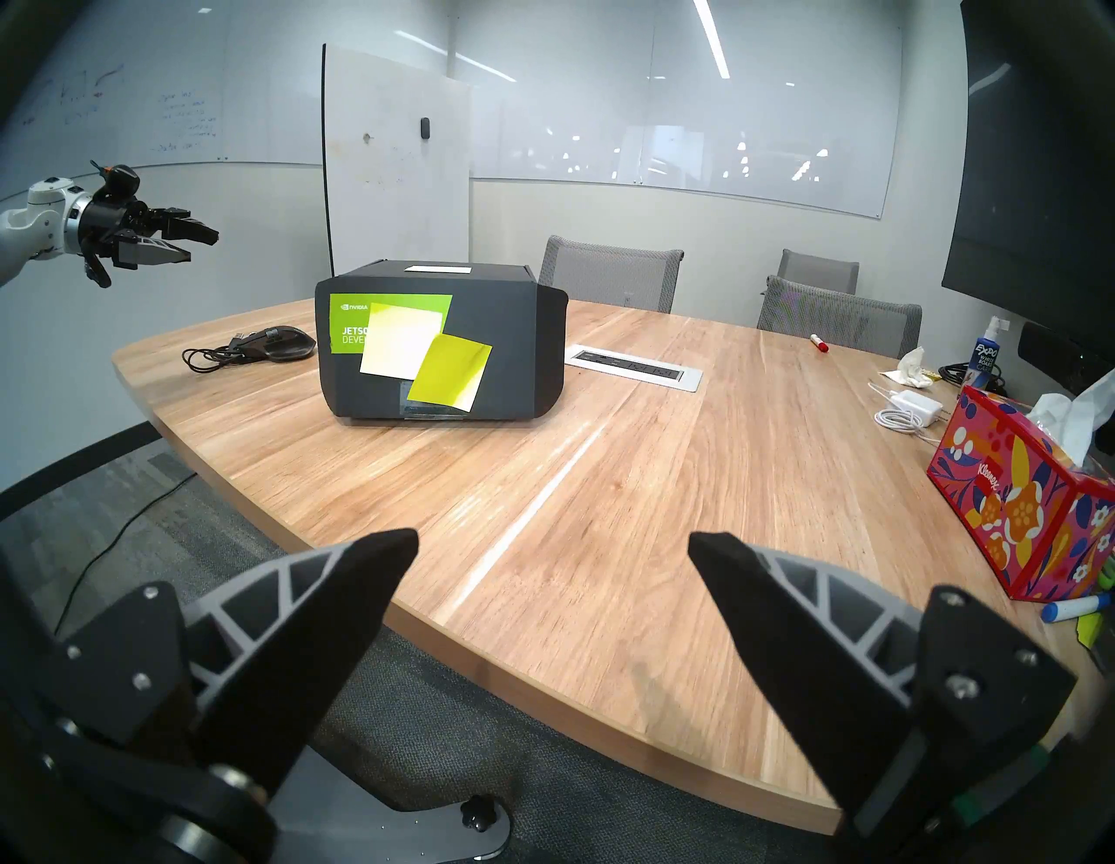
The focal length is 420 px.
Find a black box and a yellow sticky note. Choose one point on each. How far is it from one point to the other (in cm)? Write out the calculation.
Black box: pixel (497, 304), depth ~ 45.1 cm
Yellow sticky note: pixel (451, 373), depth ~ 45.4 cm
Difference across the image ~ 8.9 cm
Depth difference = 45.4 - 45.1 = 0.3 cm
Total distance = sqrt(difference across the image**2 + depth difference**2) = sqrt(8.9**2 + 0.3**2) = 8.9 cm
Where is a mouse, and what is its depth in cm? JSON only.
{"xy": [280, 343], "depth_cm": 63.3}
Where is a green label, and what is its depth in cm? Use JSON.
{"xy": [350, 310], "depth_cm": 43.6}
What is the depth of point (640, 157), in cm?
259.1
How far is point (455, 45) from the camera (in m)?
2.774
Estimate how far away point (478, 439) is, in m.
0.459
